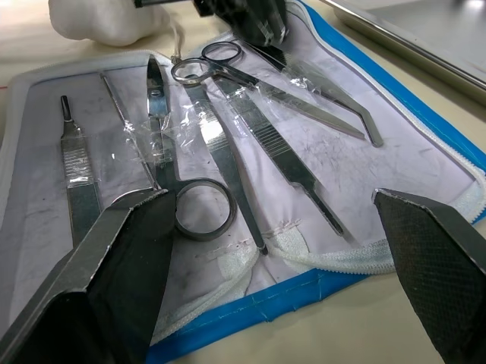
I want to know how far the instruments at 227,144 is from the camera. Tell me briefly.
128 mm.
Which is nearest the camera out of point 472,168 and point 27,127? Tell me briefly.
Point 472,168 is the nearer one.
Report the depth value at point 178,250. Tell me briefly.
Close to 96 mm.
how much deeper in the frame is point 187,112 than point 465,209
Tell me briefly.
Roughly 45 mm farther from the camera.
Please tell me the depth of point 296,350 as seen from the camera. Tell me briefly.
78 mm.
